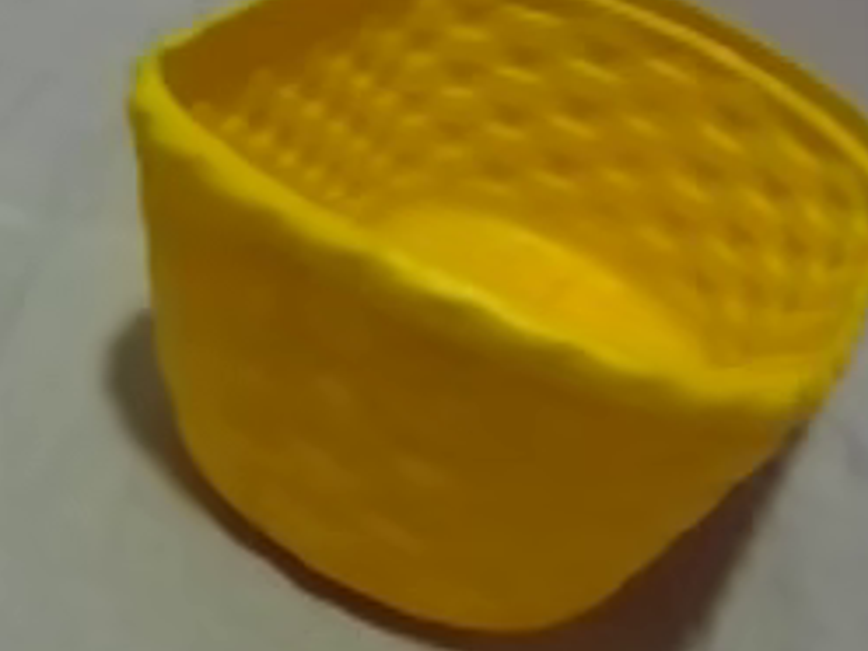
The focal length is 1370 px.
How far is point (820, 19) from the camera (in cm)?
56.6
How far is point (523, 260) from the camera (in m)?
0.463
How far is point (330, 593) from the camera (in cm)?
34.8
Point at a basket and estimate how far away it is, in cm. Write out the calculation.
Location: (463, 439)
Endpoints: (131, 104), (789, 433)
Span in pixels = √((789 − 131)² + (433 − 104)²) = 736 px
Physical span ≈ 16.1 cm
Depth = focal length × physical span ÷ span in pixels = 1370 × 16.1 ÷ 736 = 30.0 cm
